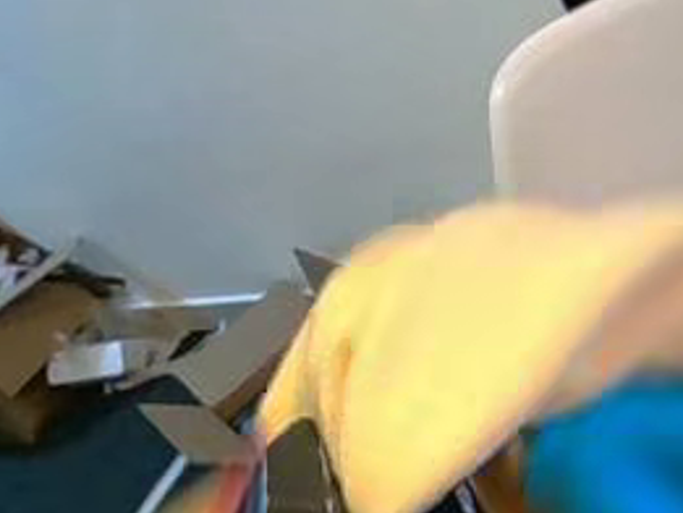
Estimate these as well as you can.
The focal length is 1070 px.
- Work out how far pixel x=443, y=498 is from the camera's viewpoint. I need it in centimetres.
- Around 8.6 centimetres.
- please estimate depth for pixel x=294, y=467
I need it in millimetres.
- It's 92 millimetres away.
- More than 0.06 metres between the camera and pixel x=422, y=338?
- Yes.
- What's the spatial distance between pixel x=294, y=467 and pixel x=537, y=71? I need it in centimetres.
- roughly 88.6 centimetres
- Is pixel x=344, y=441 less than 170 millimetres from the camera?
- Yes.
